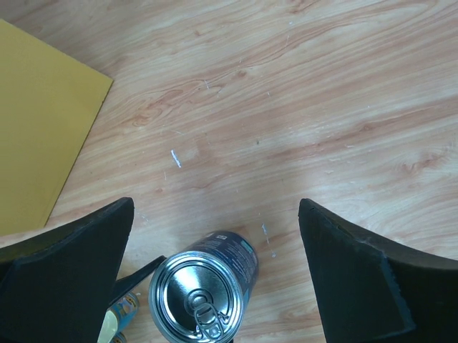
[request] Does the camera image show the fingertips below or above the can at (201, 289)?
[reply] above
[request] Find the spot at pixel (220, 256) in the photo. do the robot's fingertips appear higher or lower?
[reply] higher
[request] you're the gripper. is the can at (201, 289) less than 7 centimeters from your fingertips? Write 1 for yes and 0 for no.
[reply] 0
